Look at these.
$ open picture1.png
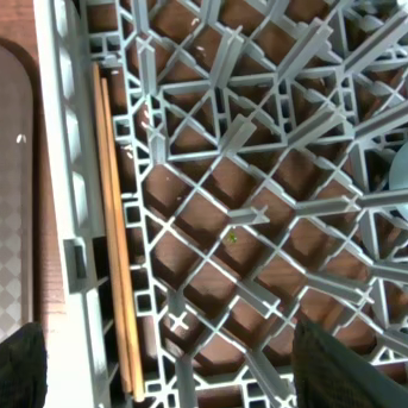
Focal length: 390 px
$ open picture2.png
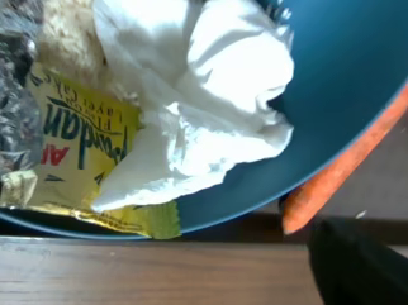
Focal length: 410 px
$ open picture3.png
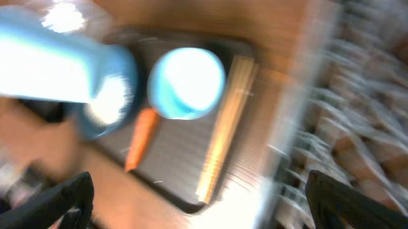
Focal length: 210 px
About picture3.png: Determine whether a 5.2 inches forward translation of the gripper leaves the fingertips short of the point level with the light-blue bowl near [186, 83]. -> yes
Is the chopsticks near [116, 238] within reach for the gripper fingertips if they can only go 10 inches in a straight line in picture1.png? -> yes
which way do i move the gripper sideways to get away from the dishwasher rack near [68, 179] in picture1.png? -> right
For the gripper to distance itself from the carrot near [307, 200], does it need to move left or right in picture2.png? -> left
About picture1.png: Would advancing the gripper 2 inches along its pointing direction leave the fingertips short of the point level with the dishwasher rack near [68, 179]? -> yes
